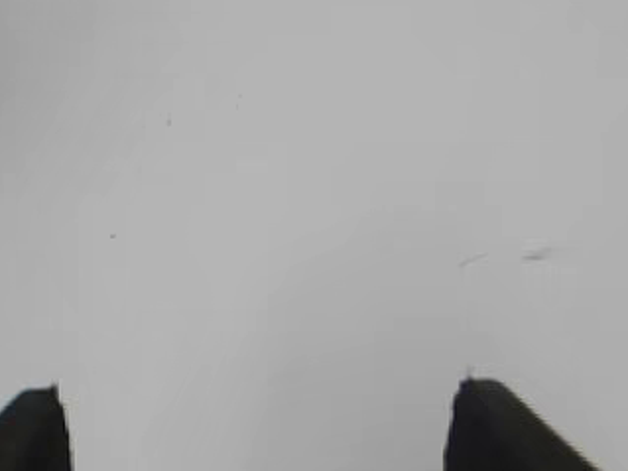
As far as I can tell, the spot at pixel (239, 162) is 424 millimetres from the camera.
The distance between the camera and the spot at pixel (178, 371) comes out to 361 millimetres.
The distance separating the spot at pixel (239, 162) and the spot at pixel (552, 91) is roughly 150 millimetres.
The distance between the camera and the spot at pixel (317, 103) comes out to 446 millimetres.
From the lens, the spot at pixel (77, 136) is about 430 millimetres away.
